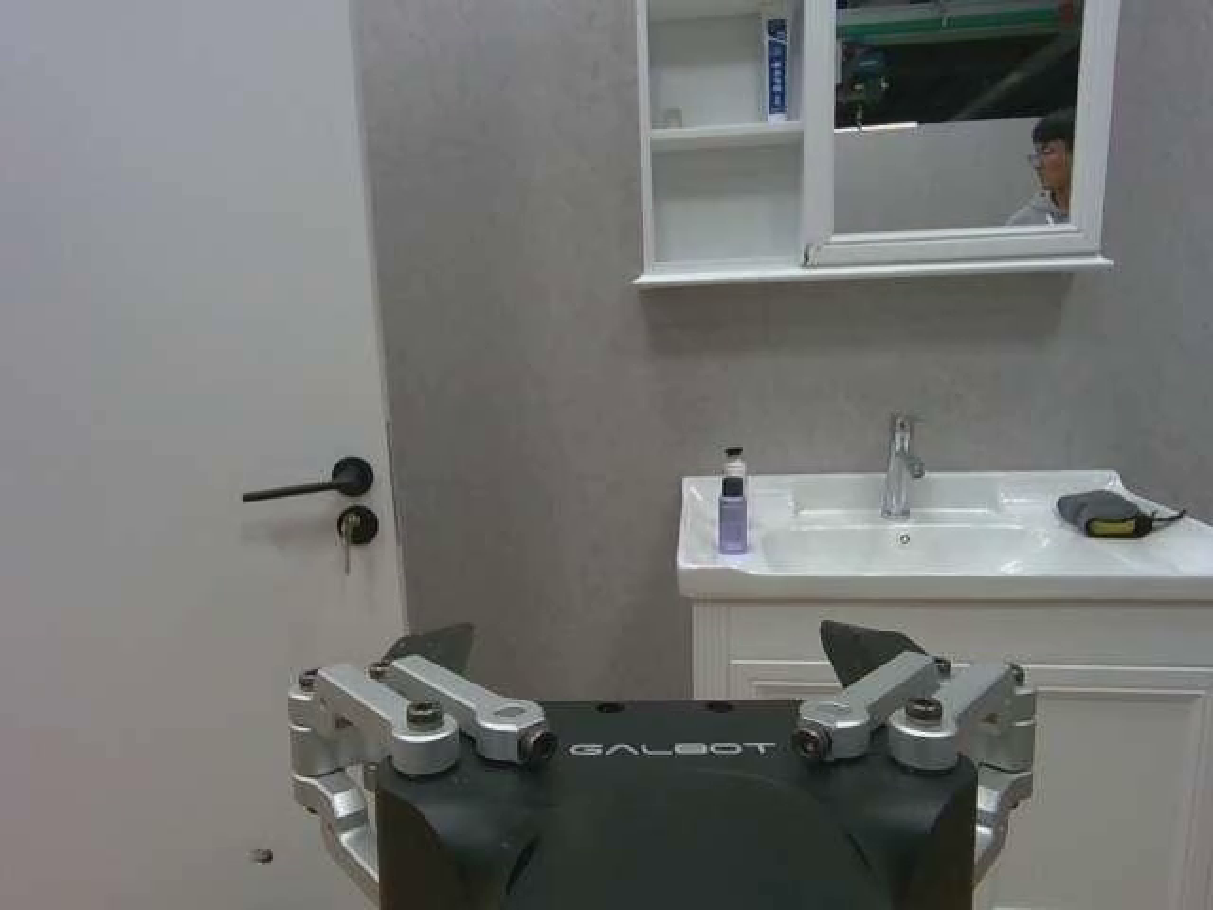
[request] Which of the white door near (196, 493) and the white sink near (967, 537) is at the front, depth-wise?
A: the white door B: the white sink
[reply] A
